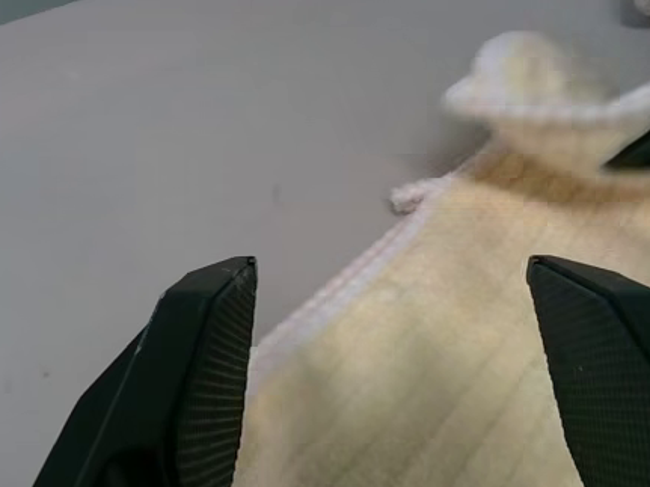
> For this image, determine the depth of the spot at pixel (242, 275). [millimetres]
93 millimetres
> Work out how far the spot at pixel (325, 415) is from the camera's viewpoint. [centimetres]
19.0 centimetres
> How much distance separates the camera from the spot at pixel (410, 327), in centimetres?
20.8 centimetres
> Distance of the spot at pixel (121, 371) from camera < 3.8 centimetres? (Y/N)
N
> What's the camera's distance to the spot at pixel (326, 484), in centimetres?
16.7 centimetres
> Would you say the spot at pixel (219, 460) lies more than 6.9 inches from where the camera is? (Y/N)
N
